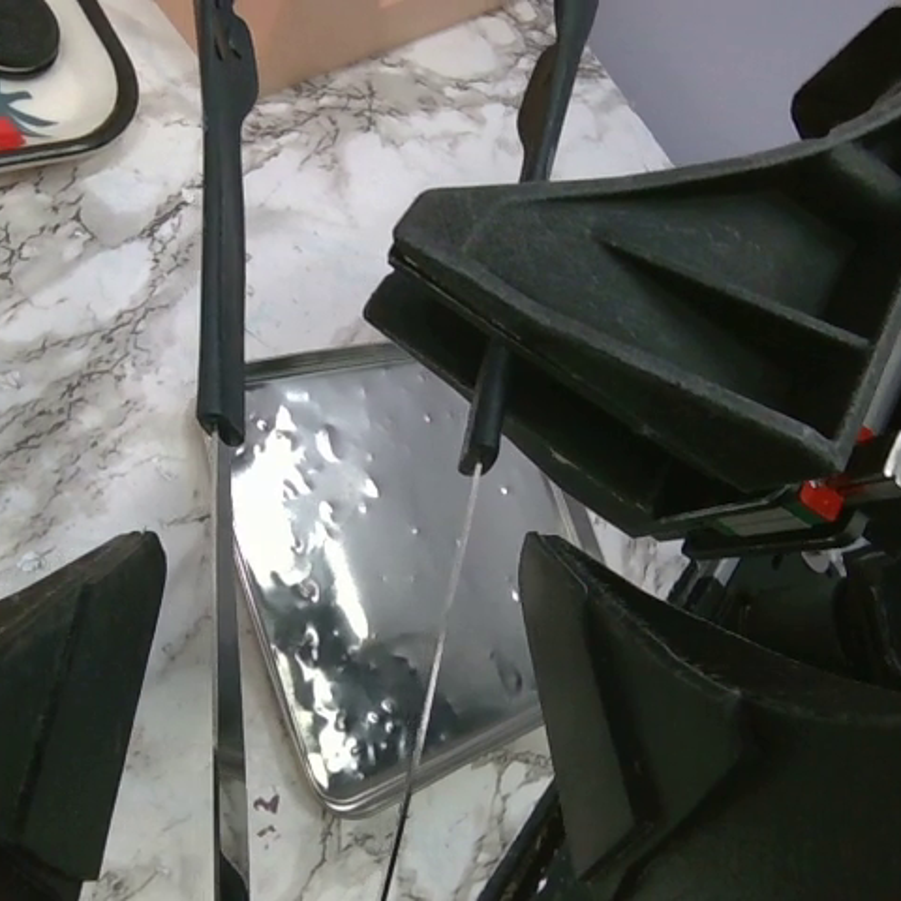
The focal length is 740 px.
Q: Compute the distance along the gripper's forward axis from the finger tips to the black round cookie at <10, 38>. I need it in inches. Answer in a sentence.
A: The fingertips would come level with the black round cookie at <10, 38> after a forward move of 9.5 in.
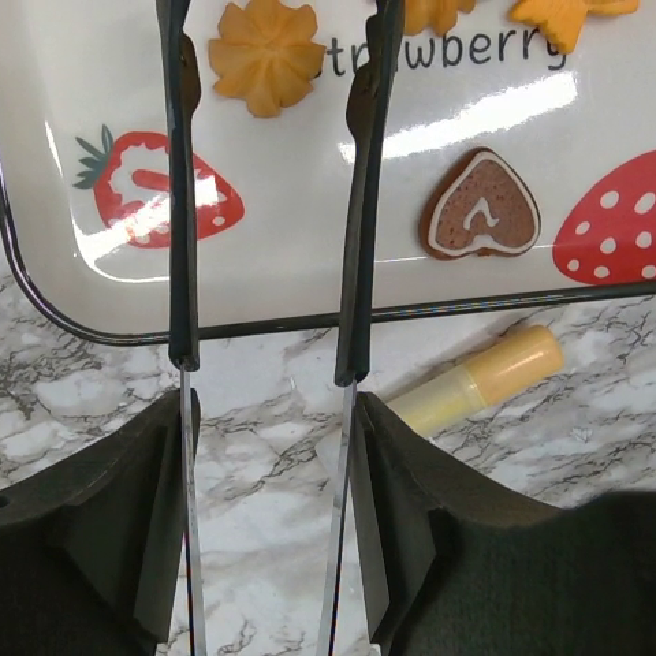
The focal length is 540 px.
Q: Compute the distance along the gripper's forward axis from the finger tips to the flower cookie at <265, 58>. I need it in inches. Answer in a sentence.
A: The fingertips would come level with the flower cookie at <265, 58> after a forward move of 5.1 in.
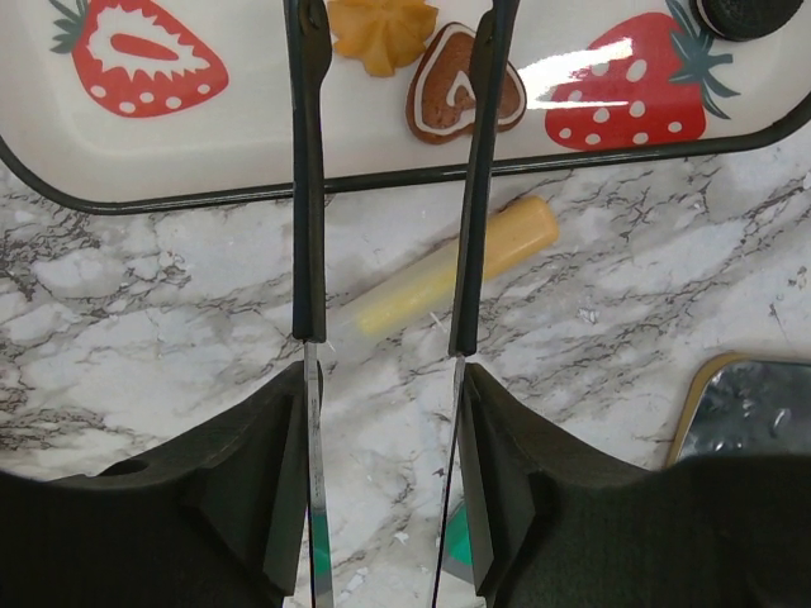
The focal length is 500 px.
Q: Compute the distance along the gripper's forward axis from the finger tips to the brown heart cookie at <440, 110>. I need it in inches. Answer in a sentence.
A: The fingertips would come level with the brown heart cookie at <440, 110> after a forward move of 4.5 in.
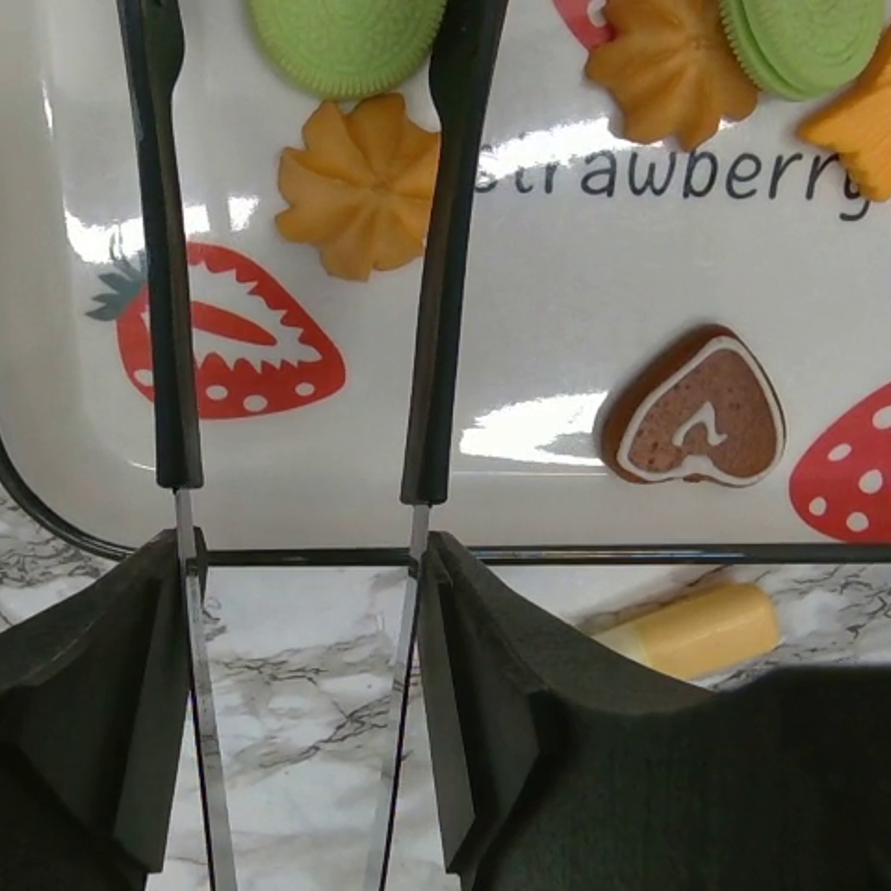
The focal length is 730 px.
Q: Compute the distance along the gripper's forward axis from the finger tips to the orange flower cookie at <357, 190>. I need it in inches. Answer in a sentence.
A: The fingertips would come level with the orange flower cookie at <357, 190> after a forward move of 3.1 in.
